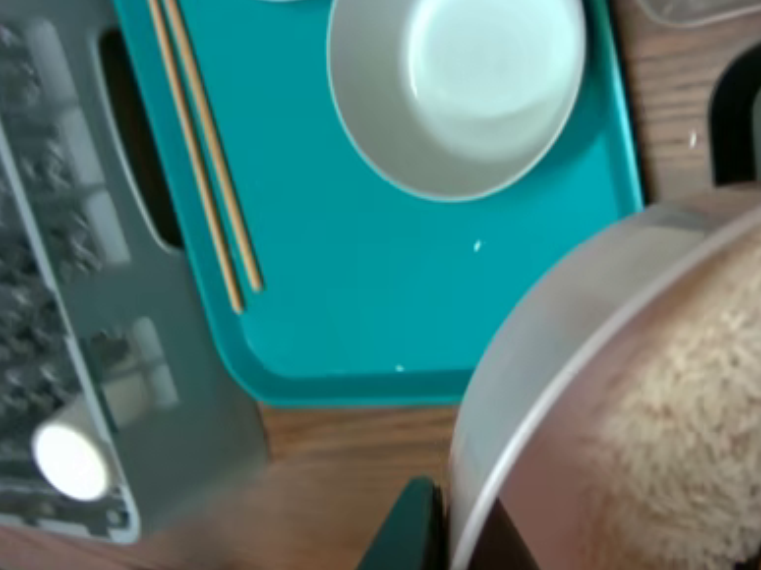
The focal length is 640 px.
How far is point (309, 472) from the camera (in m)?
0.44
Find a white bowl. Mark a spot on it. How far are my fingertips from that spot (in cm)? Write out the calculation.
Where the fingertips would meet: pixel (445, 514), depth ≈ 9.5 cm
White bowl: pixel (459, 34), depth ≈ 29.9 cm
Forward = object depth - fingertip depth = 29.9 - 9.5 = 20.4 cm
Right of the fingertips ≈ 0.6 cm
Down from the fingertips ≈ -15.0 cm
Distance = √(forward² + right² + down²) = √(20.4² + 0.6² + (-15.0)²) = 25.3 cm
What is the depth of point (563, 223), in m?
0.30
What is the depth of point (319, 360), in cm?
40.7
